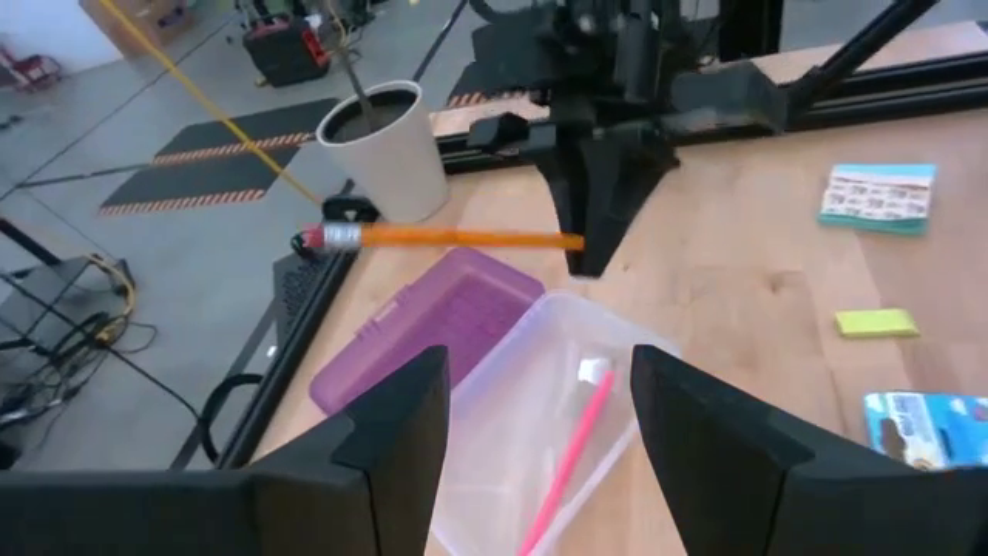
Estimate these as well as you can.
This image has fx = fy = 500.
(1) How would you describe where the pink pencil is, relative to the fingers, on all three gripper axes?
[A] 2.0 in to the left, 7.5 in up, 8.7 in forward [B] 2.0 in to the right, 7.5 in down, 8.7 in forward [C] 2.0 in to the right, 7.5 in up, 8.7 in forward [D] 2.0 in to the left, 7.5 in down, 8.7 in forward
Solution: B
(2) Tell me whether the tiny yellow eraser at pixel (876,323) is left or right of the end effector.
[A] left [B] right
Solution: B
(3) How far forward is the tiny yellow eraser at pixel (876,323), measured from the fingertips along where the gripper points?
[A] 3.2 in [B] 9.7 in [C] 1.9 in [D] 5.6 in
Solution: B
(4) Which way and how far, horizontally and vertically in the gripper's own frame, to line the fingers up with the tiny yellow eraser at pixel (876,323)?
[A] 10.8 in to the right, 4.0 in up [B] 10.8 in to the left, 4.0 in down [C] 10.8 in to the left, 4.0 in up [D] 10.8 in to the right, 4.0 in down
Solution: D
